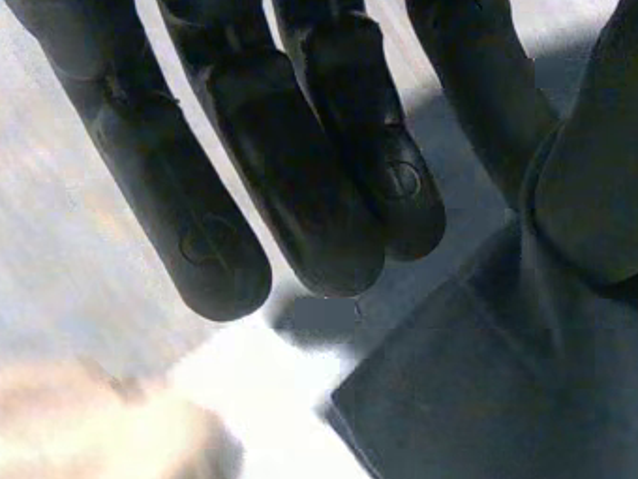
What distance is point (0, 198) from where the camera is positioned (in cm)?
67.4

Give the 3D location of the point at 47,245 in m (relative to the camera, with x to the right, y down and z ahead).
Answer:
(-0.236, 0.007, 0.685)

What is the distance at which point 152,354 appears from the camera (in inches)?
28.02

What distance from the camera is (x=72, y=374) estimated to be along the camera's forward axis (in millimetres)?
537

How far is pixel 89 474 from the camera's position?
1.284ft

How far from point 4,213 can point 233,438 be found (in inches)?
13.59

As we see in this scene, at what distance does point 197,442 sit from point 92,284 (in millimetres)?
366

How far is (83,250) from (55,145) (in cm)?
9.3

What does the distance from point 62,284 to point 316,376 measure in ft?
1.087

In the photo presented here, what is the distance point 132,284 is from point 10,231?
109 millimetres

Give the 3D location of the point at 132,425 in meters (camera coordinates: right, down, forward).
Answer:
(-0.101, 0.103, 0.412)

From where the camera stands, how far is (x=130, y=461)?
384 millimetres

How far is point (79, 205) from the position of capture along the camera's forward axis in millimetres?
682

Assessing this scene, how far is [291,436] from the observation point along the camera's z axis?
39.9 centimetres

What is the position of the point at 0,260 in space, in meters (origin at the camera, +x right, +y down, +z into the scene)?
(-0.275, 0.020, 0.683)

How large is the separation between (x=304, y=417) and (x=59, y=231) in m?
0.367

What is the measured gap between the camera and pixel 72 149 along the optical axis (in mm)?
674

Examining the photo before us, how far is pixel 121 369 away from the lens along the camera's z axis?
2.332 ft
